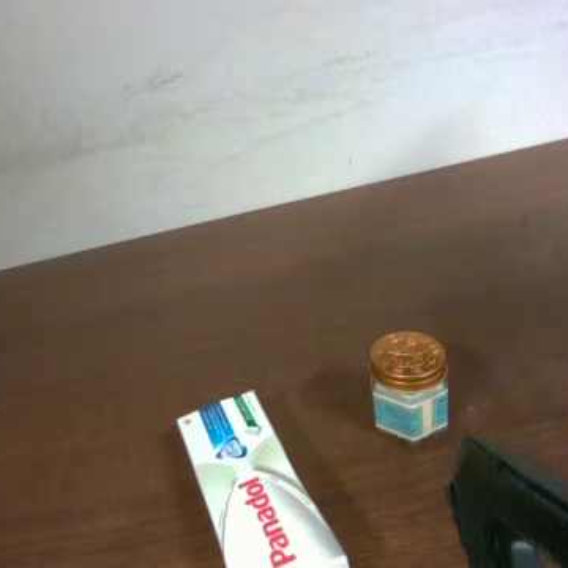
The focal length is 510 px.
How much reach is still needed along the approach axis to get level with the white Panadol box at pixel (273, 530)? Around 3.5 inches.
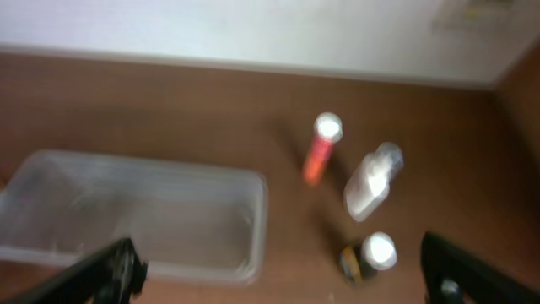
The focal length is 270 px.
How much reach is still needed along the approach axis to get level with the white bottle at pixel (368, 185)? Around 9.9 inches.
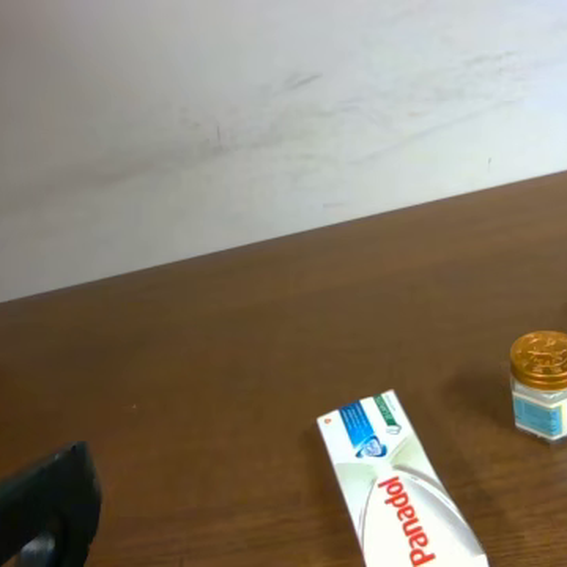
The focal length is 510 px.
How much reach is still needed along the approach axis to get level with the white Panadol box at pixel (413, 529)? Around 3.5 inches.
